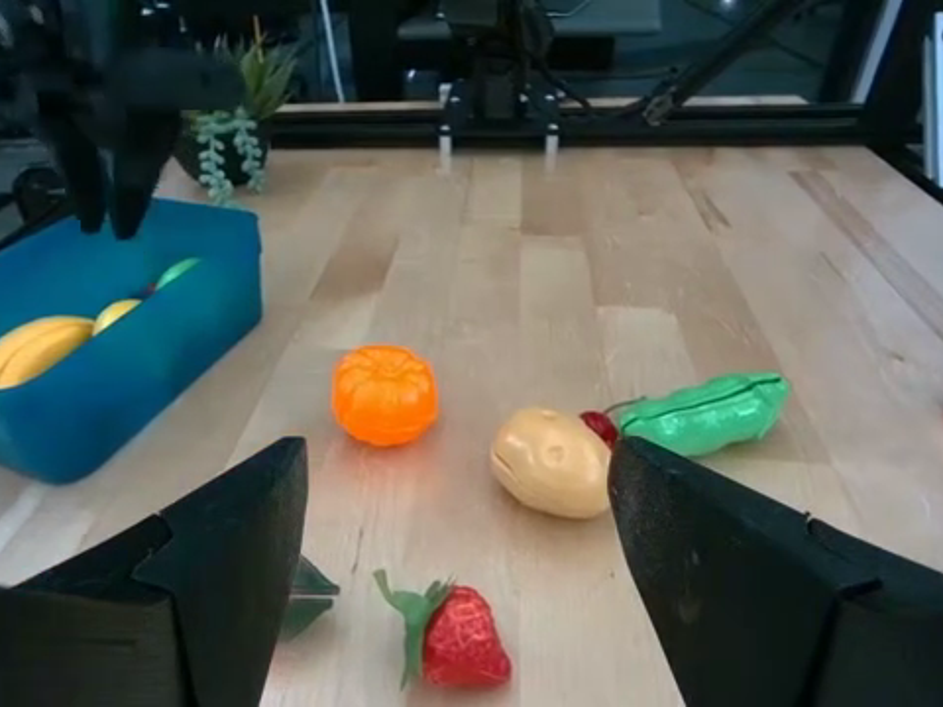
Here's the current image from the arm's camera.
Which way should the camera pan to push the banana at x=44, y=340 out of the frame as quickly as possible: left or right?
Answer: right
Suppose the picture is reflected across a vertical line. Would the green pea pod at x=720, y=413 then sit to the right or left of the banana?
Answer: left
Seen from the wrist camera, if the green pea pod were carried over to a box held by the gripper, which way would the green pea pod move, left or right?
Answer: left
